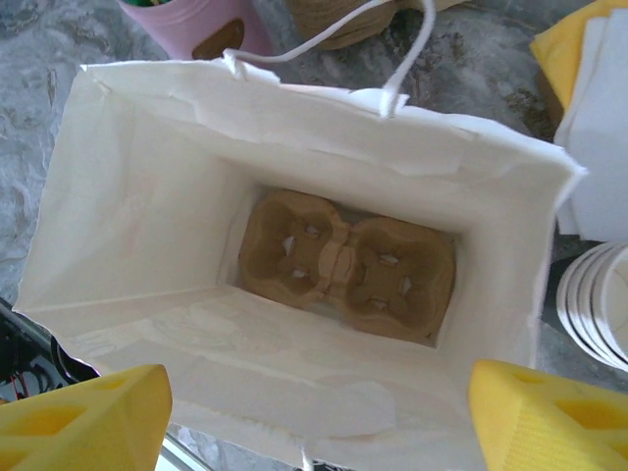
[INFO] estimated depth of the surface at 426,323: 34.3 cm.
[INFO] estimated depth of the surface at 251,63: 41.2 cm.
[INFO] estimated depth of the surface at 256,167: 30.3 cm.
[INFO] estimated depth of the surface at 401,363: 26.2 cm.
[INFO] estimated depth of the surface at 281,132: 19.1 cm.
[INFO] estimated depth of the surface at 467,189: 19.7 cm.
